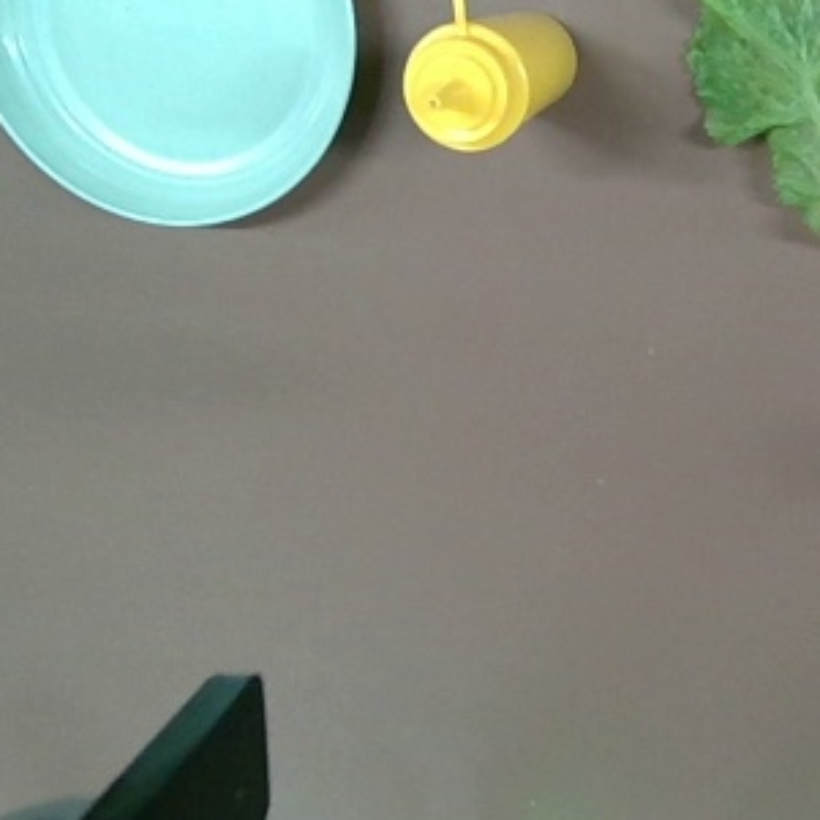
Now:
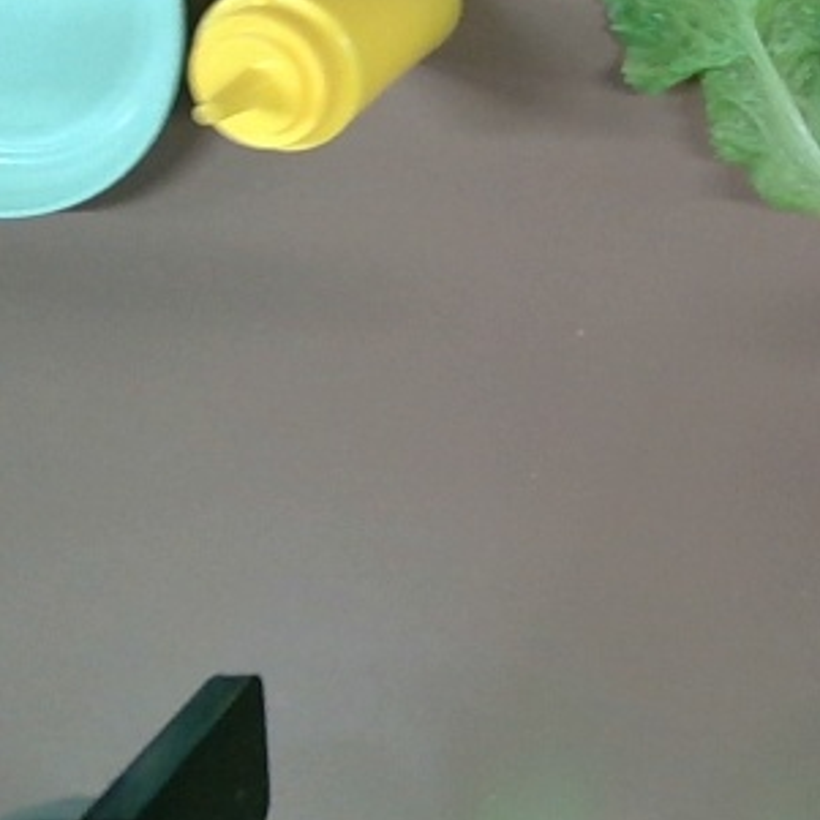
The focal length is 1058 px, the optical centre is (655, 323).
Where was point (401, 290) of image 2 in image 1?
[501, 308]
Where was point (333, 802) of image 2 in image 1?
[382, 805]
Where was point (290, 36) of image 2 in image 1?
[486, 59]
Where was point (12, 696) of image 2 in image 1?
[95, 684]
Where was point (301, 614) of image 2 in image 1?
[375, 610]
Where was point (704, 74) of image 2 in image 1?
[771, 131]
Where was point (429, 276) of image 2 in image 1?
[525, 297]
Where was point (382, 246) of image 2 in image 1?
[488, 269]
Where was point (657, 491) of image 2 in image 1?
[707, 500]
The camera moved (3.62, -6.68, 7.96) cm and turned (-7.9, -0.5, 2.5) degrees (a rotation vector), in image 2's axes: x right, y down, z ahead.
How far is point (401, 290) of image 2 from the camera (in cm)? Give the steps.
Same point in image 1: (501, 308)
Lens distortion: small
With the camera's turn undone = (501, 308) rotated by (7.9, 0.5, -2.5) degrees = (505, 168)
Shift in y = 168 − 290 = -122 px
Pixels from centre = 168 − 323 = -155 px
Depth = (focal length × move down − pixels from centre × move ahead) ÷ shift = (1058 × (-6.68) − (-155) × 7.96) ÷ (-122) = (-7067.44 − (-1233.8)) ÷ (-122) = -5833.64 ÷ (-122) = 47.8 cm
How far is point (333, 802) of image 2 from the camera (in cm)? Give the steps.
Same point in image 1: (382, 805)
Lens distortion: small
With the camera's turn undone = (382, 805) rotated by (7.9, 0.5, -2.5) degrees = (423, 648)
Shift in y = 648 − 802 = -154 px
Pixels from centre = 648 − 323 = 325 px
Depth = (focal length × move down − pixels from centre × move ahead) ÷ shift = (1058 × (-6.68) − 325 × 7.96) ÷ (-154) = (-7067.44 − 2587) ÷ (-154) = -9654.44 ÷ (-154) = 62.7 cm
